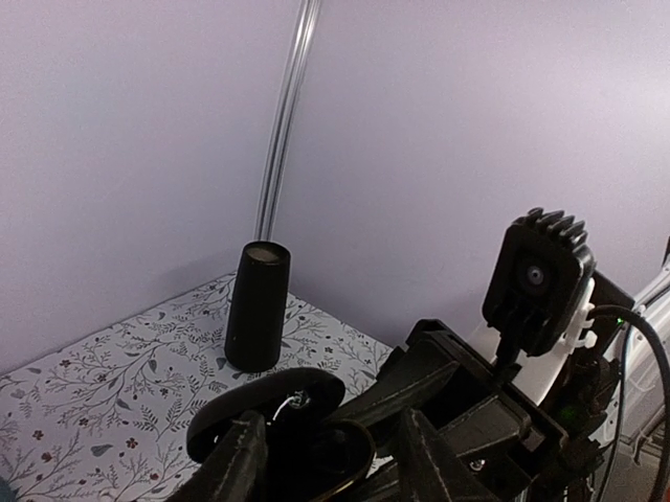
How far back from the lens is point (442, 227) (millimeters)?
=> around 662 millimeters
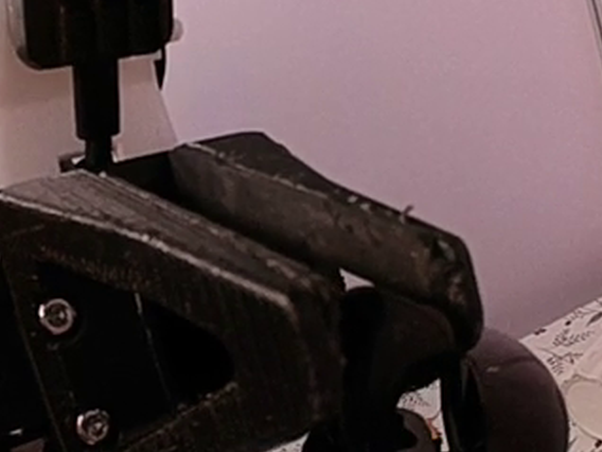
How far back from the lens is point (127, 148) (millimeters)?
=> around 148 millimeters
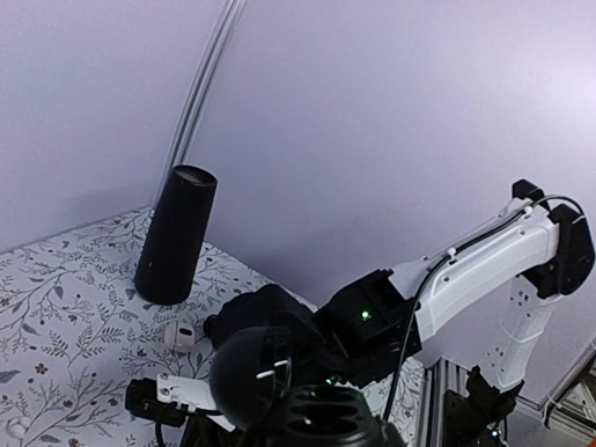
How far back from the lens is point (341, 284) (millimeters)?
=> around 817 millimeters
